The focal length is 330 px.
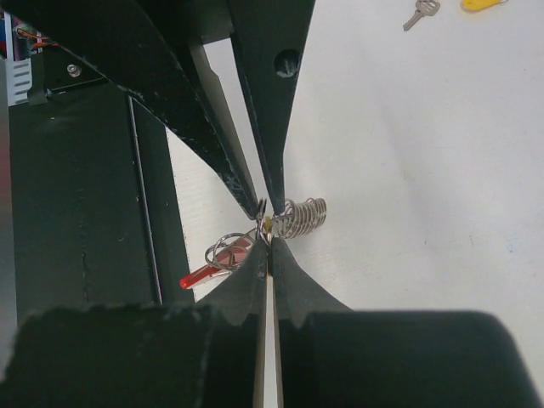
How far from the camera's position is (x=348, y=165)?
33.4cm

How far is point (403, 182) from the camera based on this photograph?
1.075ft

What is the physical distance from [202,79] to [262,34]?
0.081 feet

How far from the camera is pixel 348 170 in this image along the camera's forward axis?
0.333 meters

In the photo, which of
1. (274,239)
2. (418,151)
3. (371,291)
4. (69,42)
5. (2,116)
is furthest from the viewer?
(2,116)

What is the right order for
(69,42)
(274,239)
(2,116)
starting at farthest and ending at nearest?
(2,116) > (274,239) > (69,42)

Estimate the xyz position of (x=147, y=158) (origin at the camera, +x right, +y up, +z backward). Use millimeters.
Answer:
(-132, 53, -348)

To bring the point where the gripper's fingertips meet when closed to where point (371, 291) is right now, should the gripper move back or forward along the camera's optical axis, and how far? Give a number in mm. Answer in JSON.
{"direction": "forward", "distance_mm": 155}

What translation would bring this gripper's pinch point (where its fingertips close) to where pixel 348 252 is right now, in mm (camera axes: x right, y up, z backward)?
(72, -24, -164)

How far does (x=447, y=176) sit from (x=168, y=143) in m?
0.287

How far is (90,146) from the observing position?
0.346 metres

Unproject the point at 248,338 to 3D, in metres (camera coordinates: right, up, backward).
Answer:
(-0.003, -0.017, -0.044)

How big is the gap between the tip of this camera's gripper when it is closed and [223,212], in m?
0.186

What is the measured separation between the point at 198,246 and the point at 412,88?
0.907ft

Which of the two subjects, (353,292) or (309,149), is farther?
(309,149)

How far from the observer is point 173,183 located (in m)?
0.341

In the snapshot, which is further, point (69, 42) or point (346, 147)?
point (346, 147)

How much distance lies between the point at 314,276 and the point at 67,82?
1.097 ft

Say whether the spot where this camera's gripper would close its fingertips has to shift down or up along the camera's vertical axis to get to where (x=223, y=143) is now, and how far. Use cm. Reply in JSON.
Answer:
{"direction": "up", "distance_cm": 4.0}

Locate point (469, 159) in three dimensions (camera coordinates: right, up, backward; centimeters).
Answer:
(19.7, 4.9, -33.0)

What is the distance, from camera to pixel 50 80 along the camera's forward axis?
1.179 ft

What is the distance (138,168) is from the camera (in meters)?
0.345

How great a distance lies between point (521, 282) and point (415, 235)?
10.3 centimetres

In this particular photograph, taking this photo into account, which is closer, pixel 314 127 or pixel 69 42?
pixel 69 42

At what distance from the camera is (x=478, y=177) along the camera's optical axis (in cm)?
32.5

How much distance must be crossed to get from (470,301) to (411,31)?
0.291 metres

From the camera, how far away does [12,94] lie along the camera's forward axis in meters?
0.364
